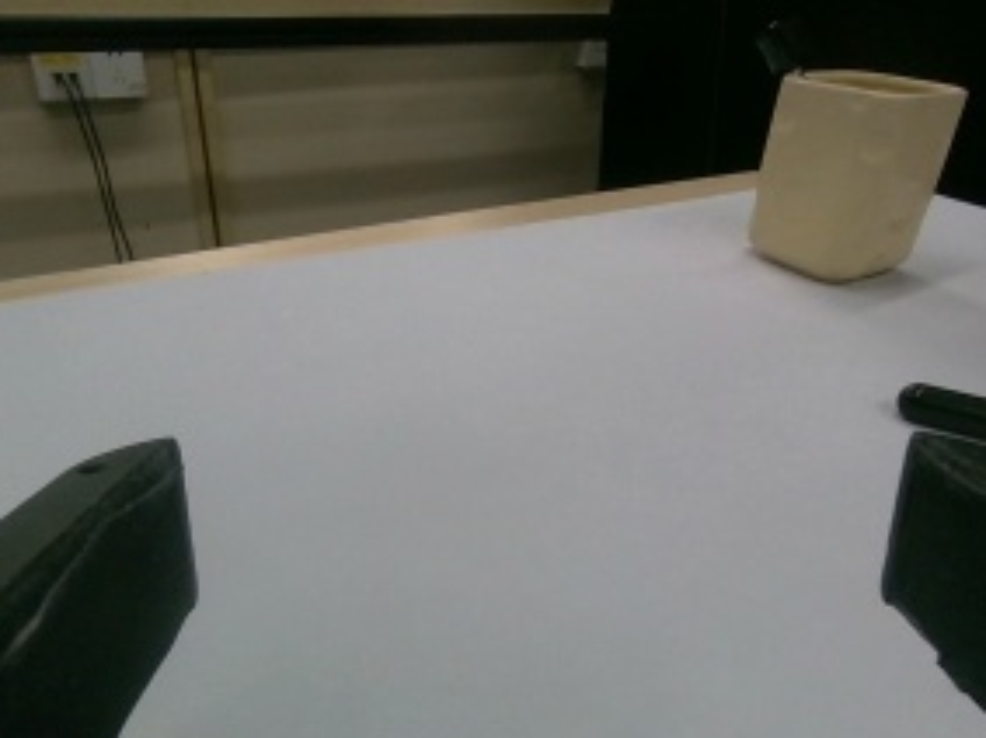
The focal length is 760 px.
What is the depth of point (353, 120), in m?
1.560
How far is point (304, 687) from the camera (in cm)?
19.9
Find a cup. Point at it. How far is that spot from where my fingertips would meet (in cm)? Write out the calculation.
Where the fingertips would meet: pixel (528, 468), depth ≈ 11.4 cm
Cup: pixel (862, 134), depth ≈ 40.8 cm
Ahead = object depth − fingertip depth = 40.8 − 11.4 = 29.4 cm
Right of the fingertips ≈ 20.7 cm
Down from the fingertips ≈ -16.2 cm
Straight-line distance = √(ahead² + right² + down²) = √(29.4² + 20.7² + (-16.2)²) = 39.4 cm
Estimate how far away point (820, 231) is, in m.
0.444
